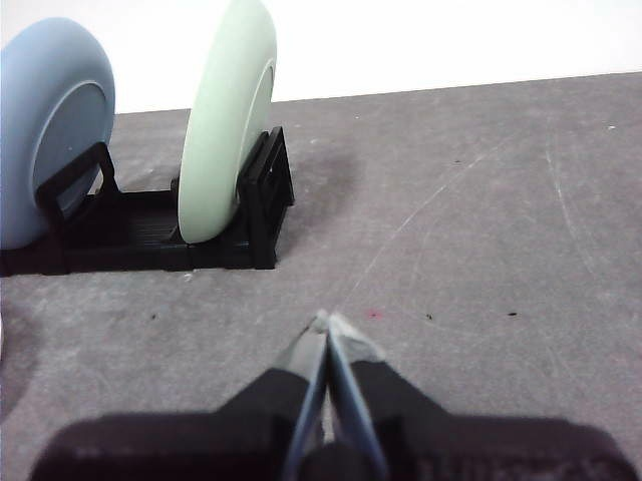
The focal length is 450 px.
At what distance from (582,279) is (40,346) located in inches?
14.94

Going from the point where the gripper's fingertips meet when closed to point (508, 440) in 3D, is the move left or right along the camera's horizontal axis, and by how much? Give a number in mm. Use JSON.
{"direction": "right", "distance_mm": 22}

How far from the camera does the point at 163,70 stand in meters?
0.726

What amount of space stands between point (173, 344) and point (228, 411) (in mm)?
248

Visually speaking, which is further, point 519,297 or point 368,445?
point 519,297

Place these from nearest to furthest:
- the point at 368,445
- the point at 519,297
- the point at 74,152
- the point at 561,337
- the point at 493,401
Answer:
the point at 368,445
the point at 493,401
the point at 561,337
the point at 519,297
the point at 74,152

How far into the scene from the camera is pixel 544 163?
1.531 feet

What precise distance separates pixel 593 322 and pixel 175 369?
10.37 inches

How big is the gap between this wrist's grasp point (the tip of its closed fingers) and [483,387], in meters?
0.156

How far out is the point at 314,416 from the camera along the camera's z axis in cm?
10.1

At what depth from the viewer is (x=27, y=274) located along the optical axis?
15.47 inches

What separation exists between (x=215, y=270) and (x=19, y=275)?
0.176m

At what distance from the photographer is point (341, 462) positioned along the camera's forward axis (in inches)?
4.25

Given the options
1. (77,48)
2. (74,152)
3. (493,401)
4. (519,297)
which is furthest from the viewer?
(74,152)

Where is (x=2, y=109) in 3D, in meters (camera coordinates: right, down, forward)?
(-0.211, -0.084, 0.292)

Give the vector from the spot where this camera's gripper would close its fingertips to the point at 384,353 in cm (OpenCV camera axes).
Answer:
(3.5, 4.5, 14.6)

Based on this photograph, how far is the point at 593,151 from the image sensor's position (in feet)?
1.562

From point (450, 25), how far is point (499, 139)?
0.237m

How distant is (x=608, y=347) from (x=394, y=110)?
0.464 meters

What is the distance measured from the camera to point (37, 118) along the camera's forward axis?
1.049ft

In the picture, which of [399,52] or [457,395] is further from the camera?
[399,52]

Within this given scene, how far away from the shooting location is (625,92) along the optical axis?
0.612m

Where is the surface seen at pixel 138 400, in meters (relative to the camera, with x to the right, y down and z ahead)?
(-0.112, 0.095, 0.269)

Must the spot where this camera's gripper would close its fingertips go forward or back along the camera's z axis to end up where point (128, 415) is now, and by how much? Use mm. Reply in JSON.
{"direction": "back", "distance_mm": 76}

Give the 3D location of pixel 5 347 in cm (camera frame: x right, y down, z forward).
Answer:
(-22.8, 7.6, 31.9)

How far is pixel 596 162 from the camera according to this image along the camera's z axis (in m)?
0.456

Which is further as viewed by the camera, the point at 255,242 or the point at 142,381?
the point at 255,242
